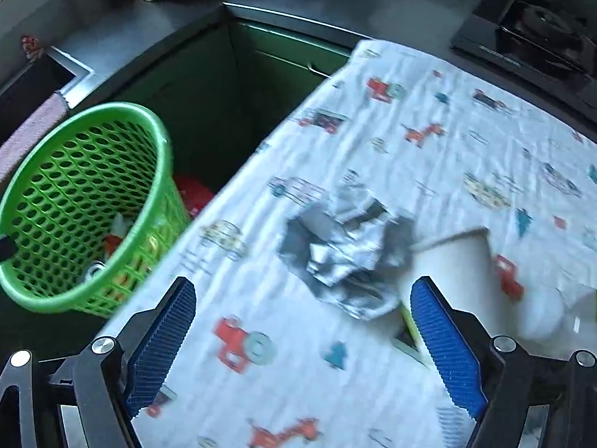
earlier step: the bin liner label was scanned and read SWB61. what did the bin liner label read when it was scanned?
it read SWB61.
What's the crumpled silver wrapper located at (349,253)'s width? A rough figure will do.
7 cm
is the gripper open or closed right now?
it's open, with its two jaws spread well apart.
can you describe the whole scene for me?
it looks like a kitchen, with a white cloth printed with little vehicles and animals in the foreground. a crumpled silvery wrapper and a white cup lying on its side are on the cloth, with a green basket off to the left. there's a dark countertop behind, with part of a stove in the top right corner.
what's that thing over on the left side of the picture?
a green plastic basket
